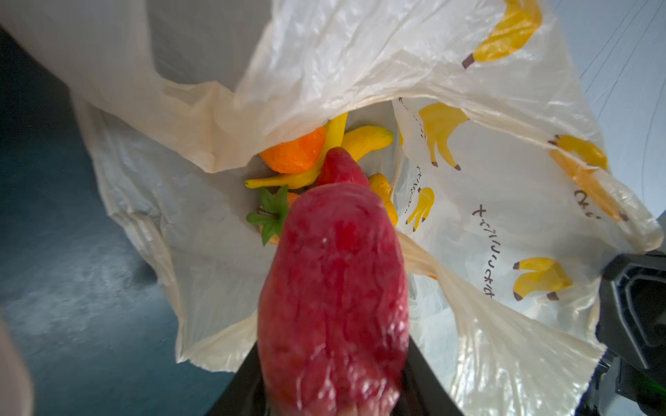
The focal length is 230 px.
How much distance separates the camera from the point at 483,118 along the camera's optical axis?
13.3 centimetres

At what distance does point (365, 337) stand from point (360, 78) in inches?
3.50

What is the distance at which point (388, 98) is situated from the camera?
123 mm

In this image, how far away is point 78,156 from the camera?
115 mm

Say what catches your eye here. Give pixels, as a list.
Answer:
- red fruit [335, 288]

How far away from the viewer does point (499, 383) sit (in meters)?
0.105

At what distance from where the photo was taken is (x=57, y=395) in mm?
132

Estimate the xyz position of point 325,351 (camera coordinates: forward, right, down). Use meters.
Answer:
(0.065, -0.001, 0.038)

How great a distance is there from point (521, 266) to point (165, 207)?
0.254 m

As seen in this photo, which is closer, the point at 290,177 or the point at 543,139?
the point at 543,139

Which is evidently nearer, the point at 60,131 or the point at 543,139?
the point at 60,131

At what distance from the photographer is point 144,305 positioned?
0.509ft

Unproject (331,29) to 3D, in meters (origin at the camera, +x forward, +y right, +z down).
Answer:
(0.071, 0.000, -0.050)

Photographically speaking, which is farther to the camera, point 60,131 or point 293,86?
point 60,131

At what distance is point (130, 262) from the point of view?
0.143 meters

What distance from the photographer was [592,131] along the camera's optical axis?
0.423ft

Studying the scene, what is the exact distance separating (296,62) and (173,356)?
216 millimetres

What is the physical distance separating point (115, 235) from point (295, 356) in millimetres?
136
